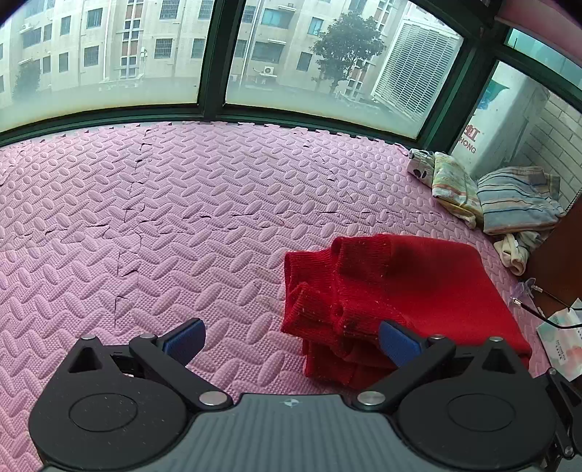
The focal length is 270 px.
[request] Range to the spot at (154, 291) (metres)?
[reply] 0.213
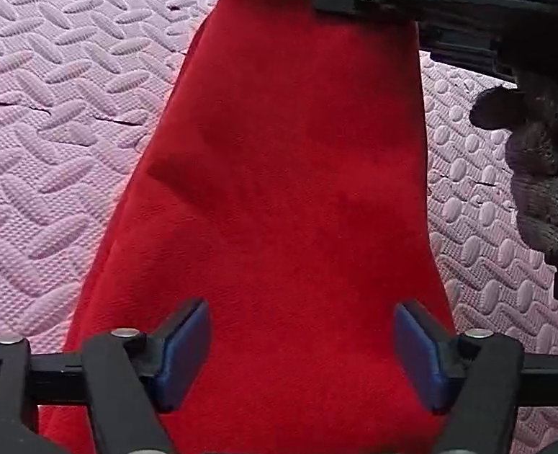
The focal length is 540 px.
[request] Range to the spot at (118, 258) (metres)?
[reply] 0.199
